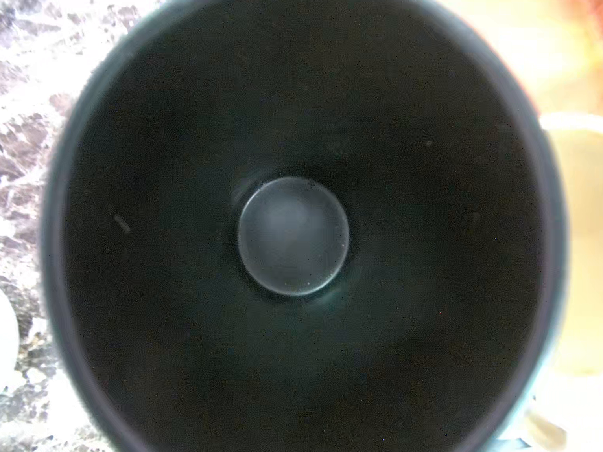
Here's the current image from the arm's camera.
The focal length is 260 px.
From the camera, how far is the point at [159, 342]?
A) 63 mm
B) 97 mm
A
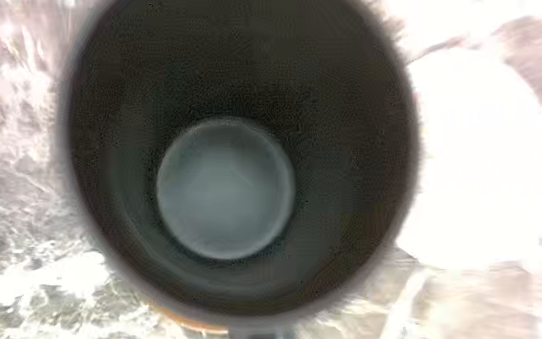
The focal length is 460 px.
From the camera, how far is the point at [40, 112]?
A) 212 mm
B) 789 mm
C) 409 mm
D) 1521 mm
A
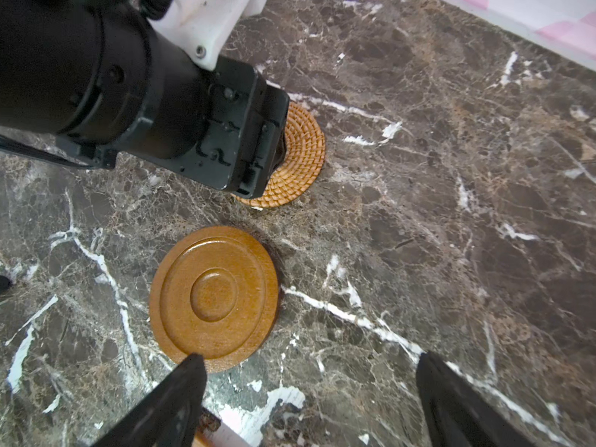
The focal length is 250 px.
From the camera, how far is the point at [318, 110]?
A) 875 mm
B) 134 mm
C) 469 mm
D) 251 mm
D
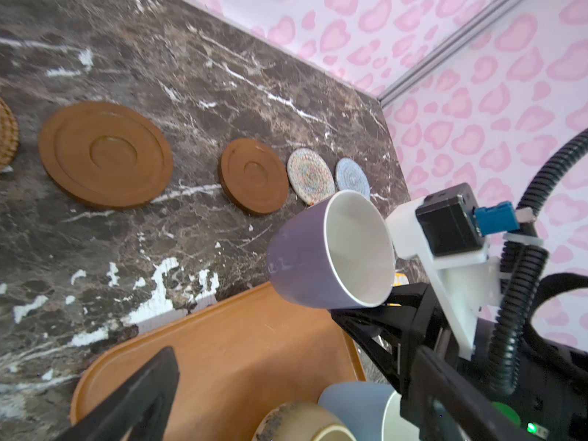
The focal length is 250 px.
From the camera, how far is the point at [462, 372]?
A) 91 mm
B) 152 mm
B
